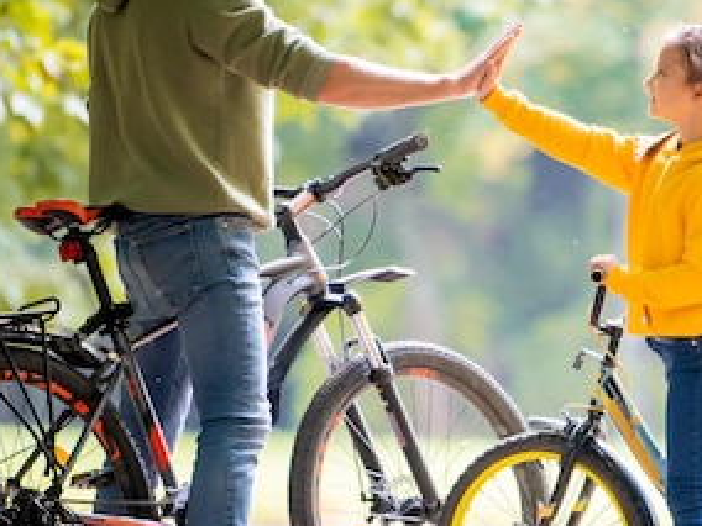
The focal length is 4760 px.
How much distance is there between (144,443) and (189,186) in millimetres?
772

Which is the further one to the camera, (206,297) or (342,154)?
(342,154)

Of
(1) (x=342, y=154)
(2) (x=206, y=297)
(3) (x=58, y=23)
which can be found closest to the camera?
(2) (x=206, y=297)

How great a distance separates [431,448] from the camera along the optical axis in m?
12.5

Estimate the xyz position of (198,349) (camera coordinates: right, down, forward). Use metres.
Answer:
(-0.36, 0.21, 11.37)

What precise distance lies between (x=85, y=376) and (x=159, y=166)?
0.54 metres

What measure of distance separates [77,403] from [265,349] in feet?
1.70

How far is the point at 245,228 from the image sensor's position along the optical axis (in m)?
11.5

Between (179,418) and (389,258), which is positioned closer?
(179,418)

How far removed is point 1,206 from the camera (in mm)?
26223

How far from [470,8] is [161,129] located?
53.4ft

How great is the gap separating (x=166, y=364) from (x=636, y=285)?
1.21 meters

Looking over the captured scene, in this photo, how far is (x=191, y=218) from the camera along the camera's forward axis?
11.4 meters

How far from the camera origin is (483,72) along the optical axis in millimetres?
11396

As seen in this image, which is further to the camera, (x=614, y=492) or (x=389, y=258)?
(x=389, y=258)

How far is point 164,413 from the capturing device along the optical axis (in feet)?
39.6

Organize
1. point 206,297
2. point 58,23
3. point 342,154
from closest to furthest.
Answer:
point 206,297
point 58,23
point 342,154

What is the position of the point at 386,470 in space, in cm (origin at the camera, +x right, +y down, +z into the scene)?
(9, 54, 1227)

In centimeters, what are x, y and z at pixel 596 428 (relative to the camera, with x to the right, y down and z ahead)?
(62, 42, 1200)

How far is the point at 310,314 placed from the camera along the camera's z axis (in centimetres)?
1223

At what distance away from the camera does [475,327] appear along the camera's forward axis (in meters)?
63.5

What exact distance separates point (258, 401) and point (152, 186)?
1.90 ft

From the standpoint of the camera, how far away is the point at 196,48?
449 inches
